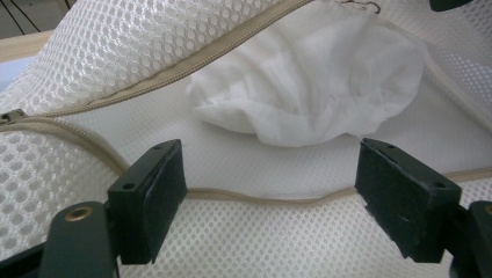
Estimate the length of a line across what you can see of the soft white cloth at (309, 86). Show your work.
Actual size ≈ 13.7 cm
Edge pixels: (238, 131), (399, 30)
Size in pixels = √((399 − 238)² + (131 − 30)²) = 190 px
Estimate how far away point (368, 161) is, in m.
0.09
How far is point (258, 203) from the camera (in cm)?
15.5
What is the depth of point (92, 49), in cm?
12.5
